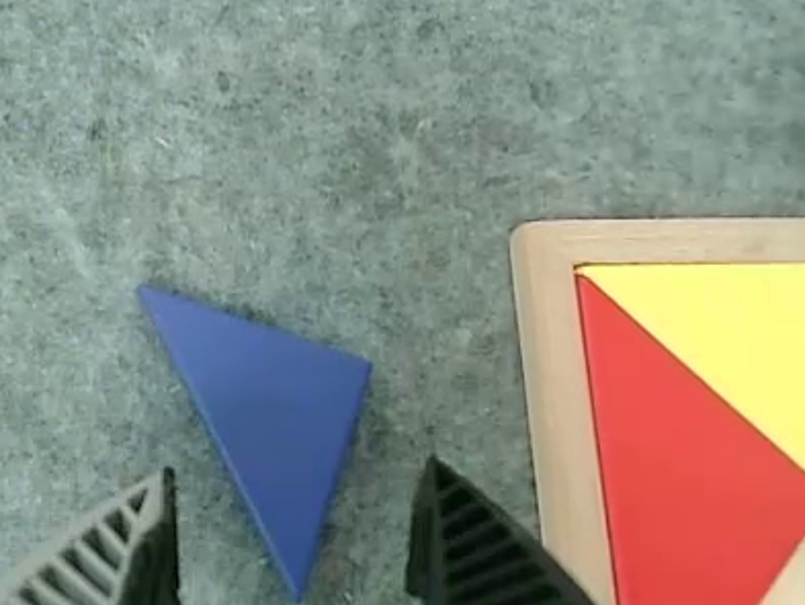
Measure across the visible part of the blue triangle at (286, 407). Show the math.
True size ≈ 3.3 cm
Endpoints: (216, 444), (369, 365)
Size in the image = √((369 - 216)² + (444 - 365)²) = 172 px
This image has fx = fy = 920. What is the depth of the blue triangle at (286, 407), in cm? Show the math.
Depth = focal length · true size / size in the image = 920 · 3.3 / 172 = 17.7 cm
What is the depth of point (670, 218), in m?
0.209
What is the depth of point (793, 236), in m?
0.202
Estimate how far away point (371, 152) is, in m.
0.202
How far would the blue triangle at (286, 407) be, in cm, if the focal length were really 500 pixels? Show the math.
Depth = focal length · true size / size in the image = 500 · 3.3 / 172 = 9.6 cm
